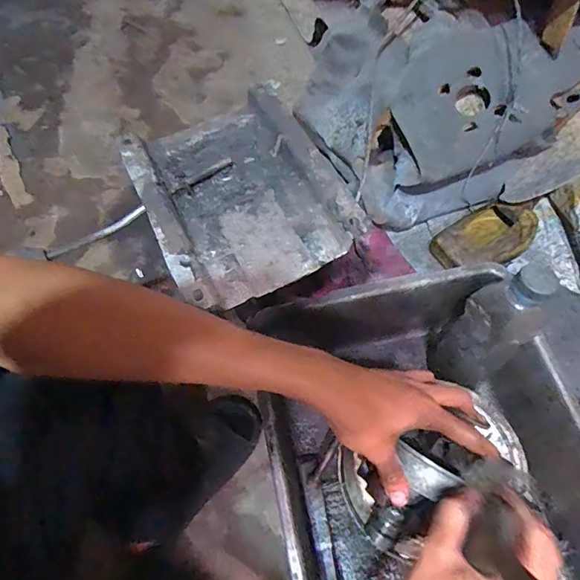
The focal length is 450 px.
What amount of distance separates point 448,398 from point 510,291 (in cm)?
12.0

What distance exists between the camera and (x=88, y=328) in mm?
268

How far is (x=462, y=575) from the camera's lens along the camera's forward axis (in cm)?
27.9

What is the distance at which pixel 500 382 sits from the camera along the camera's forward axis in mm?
518

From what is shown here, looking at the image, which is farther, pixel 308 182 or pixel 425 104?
pixel 425 104

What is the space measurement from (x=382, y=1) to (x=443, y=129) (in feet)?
0.953

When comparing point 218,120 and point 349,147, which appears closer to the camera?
point 218,120

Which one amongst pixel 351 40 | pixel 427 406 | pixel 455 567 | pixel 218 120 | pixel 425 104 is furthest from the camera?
pixel 351 40

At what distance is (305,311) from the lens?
50.3cm

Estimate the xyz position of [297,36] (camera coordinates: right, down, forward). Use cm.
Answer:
(2.2, -71.0, 124.7)

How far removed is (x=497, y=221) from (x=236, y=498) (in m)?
0.686

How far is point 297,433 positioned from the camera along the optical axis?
0.554 meters

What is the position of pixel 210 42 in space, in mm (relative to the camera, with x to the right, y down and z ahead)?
(-209, -646, 1166)

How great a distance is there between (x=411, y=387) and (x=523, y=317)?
0.138m

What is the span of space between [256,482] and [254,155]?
0.495 m

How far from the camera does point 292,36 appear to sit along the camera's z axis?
1239mm

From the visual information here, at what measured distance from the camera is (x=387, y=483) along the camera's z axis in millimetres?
347

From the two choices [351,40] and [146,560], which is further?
[351,40]

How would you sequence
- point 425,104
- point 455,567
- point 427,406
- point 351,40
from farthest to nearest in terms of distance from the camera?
point 351,40 → point 425,104 → point 427,406 → point 455,567

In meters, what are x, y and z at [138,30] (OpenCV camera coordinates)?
(-0.427, -0.733, 1.259)

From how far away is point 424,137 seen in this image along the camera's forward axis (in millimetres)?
767

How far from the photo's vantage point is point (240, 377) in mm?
300

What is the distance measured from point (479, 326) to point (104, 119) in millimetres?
973
